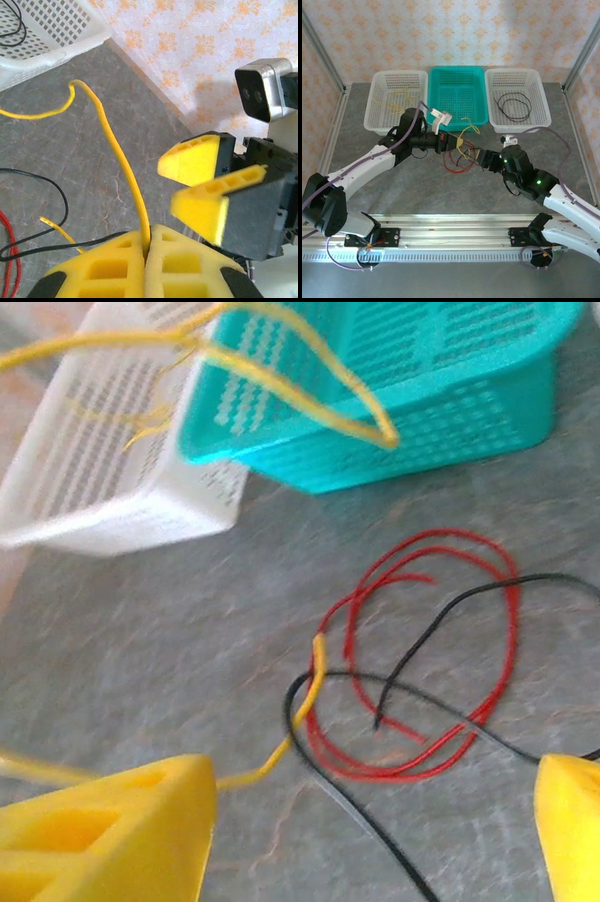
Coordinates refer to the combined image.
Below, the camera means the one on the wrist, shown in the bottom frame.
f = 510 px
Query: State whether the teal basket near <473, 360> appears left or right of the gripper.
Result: Right.
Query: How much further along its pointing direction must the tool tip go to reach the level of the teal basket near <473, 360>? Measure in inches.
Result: 7.4 inches.
